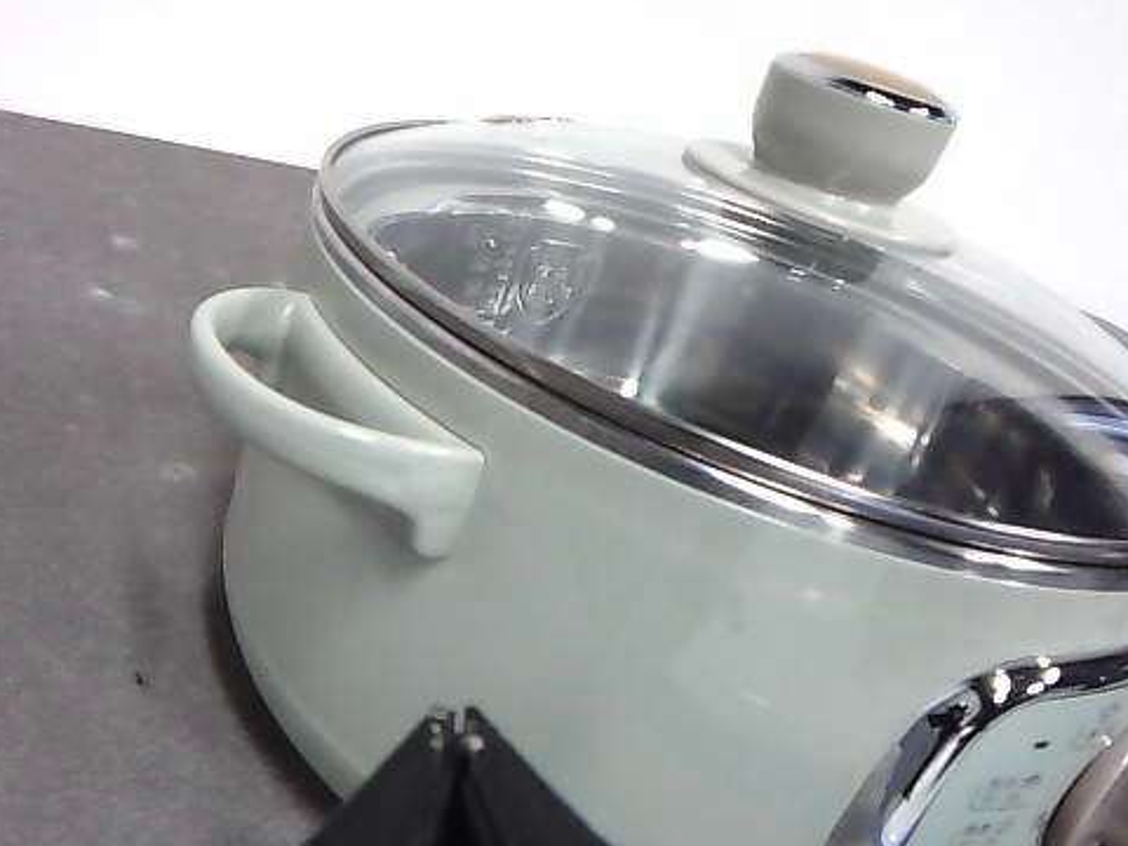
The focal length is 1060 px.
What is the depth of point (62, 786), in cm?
26.3
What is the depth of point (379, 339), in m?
0.21
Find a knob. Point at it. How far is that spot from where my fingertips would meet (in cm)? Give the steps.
Where the fingertips would meet: at (453, 743), depth ≈ 13.3 cm
Knob: at (847, 128), depth ≈ 24.2 cm
Forward = object depth - fingertip depth = 24.2 - 13.3 = 10.9 cm
Right of the fingertips ≈ 8.9 cm
Down from the fingertips ≈ -11.7 cm
Distance = sqrt(forward^2 + right^2 + down^2) = sqrt(10.9^2 + 8.9^2 + (-11.7)^2) = 18.3 cm
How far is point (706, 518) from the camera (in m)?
0.19
